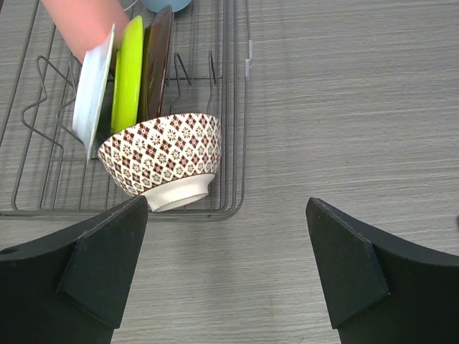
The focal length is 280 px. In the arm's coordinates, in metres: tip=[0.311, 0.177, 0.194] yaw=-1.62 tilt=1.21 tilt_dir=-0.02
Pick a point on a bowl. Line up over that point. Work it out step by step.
Bowl: at (161, 161)
Going straight down, the gripper lands at: (236, 239)
Error right in the image ≈ -0.054 m
Error up in the image ≈ 0.047 m
Image right, in the arm's axes = (cos(yaw), sin(yaw)) = (cos(-1.62), sin(-1.62)) = (-0.049, -0.999)
Image up, in the arm's axes = (-sin(yaw), cos(yaw)) = (0.999, -0.049)
Move = error right × image right + error up × image up = -0.054 × (-0.049, -0.999) + 0.047 × (0.999, -0.049) = (0.050, 0.052) m
Target = tip + move = (0.311, 0.177) + (0.050, 0.052) = (0.361, 0.229) m
Distance to move = √(0.050² + 0.052²) = 0.072 m
Lined up to begin with (within 0.02 m)? 0.072 ≥ 0.02, so no
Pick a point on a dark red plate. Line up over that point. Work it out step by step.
Dark red plate: at (157, 63)
Going straight down, the gripper lands at: (236, 239)
Error right in the image ≈ -0.061 m
Error up in the image ≈ 0.128 m
Image right, in the arm's axes = (cos(yaw), sin(yaw)) = (cos(-1.62), sin(-1.62)) = (-0.049, -0.999)
Image up, in the arm's axes = (-sin(yaw), cos(yaw)) = (0.999, -0.049)
Move = error right × image right + error up × image up = -0.061 × (-0.049, -0.999) + 0.128 × (0.999, -0.049) = (0.131, 0.055) m
Target = tip + move = (0.311, 0.177) + (0.131, 0.055) = (0.442, 0.232) m
Distance to move = √(0.131² + 0.055²) = 0.142 m
Lined up to begin with (within 0.02 m)? 0.142 ≥ 0.02, so no
